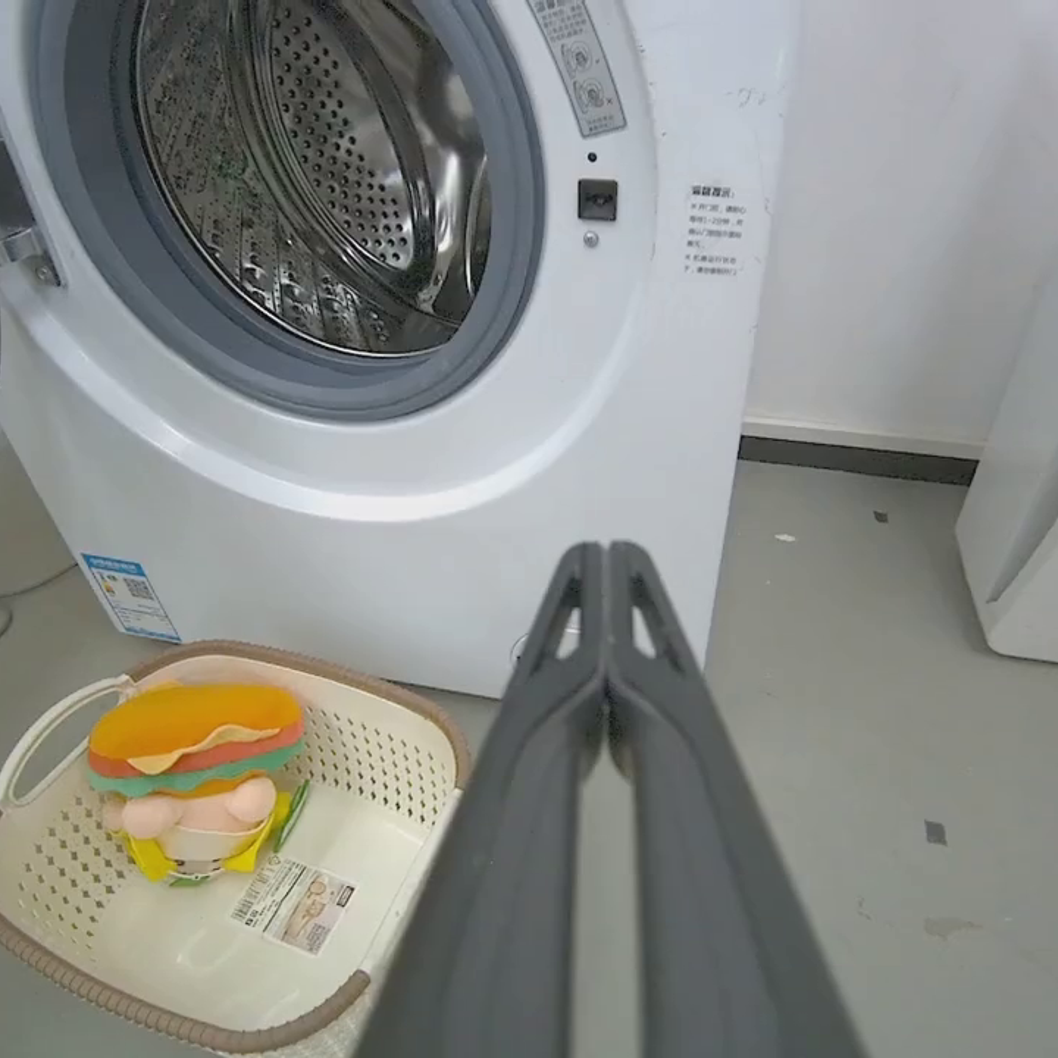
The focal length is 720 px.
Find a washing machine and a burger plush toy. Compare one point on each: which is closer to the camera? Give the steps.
Washing machine: at (331, 247), depth: about 83.1 cm
Burger plush toy: at (193, 747), depth: about 50.3 cm
Depths: 50.3 < 83.1
Answer: burger plush toy
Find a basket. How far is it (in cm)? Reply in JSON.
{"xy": [238, 960], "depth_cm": 52.6}
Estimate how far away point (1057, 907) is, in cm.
56.1
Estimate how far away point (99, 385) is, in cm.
56.1
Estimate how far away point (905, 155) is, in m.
0.777
